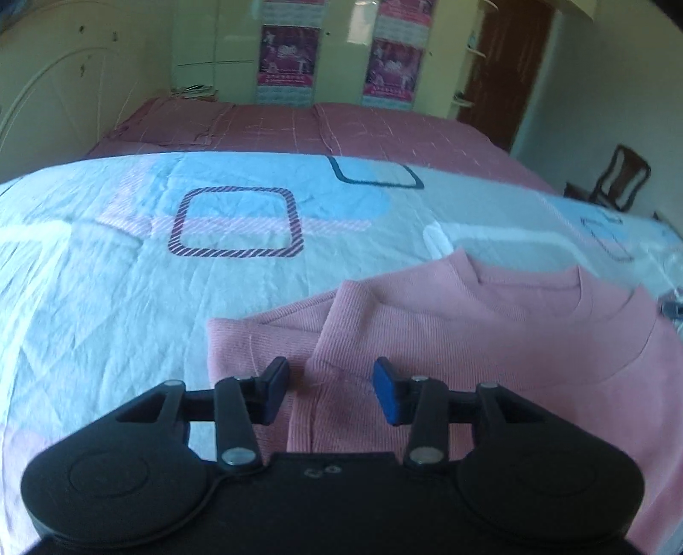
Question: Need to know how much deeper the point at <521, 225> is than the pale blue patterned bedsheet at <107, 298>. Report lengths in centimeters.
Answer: around 16.6 cm

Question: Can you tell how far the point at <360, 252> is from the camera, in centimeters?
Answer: around 25.0 cm

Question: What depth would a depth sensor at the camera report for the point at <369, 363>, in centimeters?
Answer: around 16.2 cm

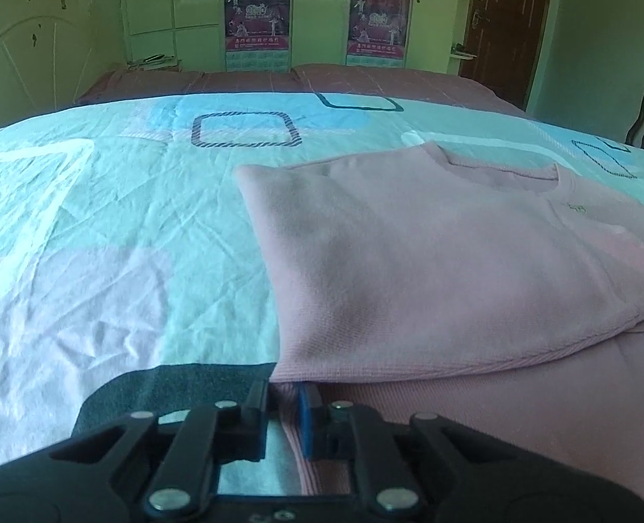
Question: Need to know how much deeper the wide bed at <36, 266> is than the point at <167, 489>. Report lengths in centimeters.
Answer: around 13.7 cm

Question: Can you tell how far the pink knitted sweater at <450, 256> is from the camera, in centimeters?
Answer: around 23.5 cm

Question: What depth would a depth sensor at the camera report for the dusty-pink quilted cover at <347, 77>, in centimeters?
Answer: around 154.6 cm

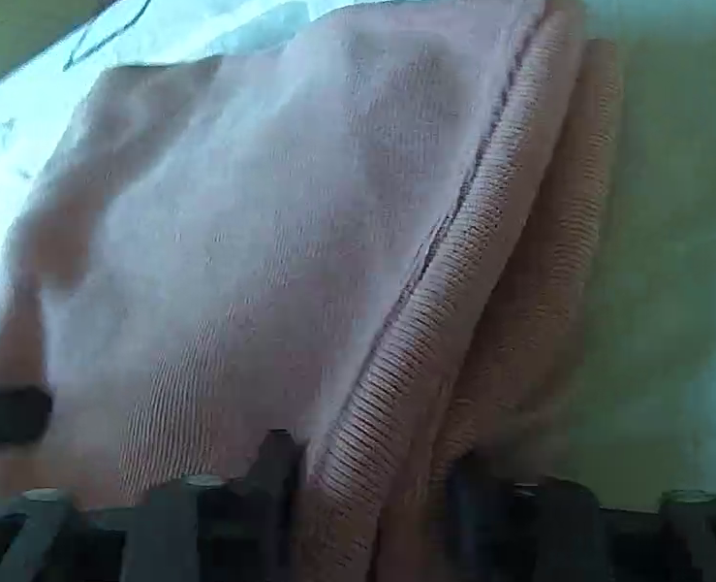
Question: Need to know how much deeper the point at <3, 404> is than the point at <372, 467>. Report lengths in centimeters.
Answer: around 7.2 cm

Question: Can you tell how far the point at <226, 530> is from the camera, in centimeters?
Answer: around 9.3 cm

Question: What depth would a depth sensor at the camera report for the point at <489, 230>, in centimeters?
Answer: around 12.6 cm

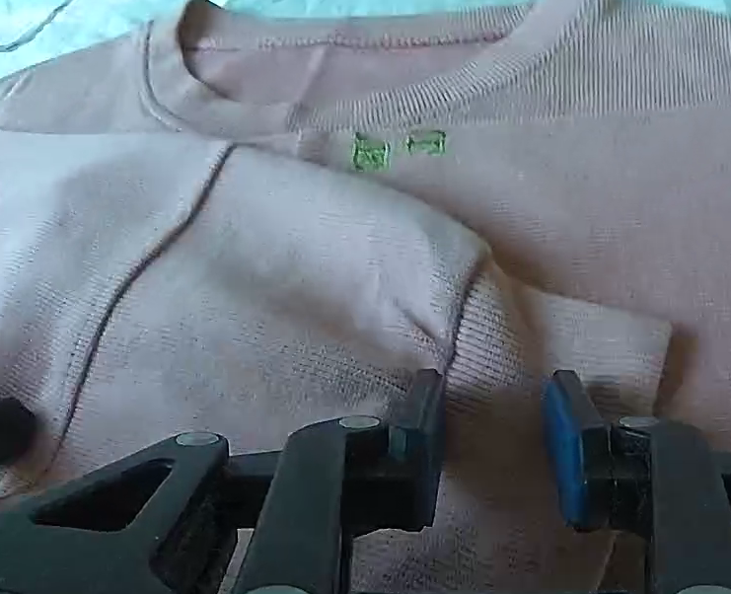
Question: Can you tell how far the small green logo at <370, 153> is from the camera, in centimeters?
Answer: around 22.9 cm

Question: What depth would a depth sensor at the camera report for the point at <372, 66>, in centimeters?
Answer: around 26.6 cm

